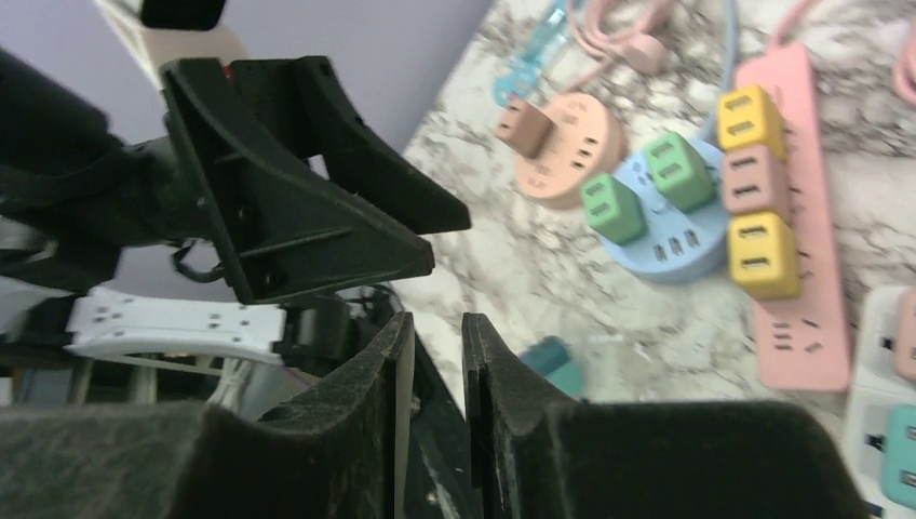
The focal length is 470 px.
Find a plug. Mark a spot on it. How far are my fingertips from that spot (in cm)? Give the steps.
Where the fingertips would meet: pixel (439, 320), depth: about 14.9 cm
Plug: pixel (762, 237), depth: about 25.2 cm
Ahead = object depth - fingertip depth = 25.2 - 14.9 = 10.3 cm
Right of the fingertips: about 17.0 cm
Down from the fingertips: about -3.2 cm
Straight-line distance = sqrt(ahead^2 + right^2 + down^2) = sqrt(10.3^2 + 17.0^2 + (-3.2)^2) = 20.1 cm
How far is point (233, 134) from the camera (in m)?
0.174
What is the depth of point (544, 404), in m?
0.076
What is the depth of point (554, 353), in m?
0.364
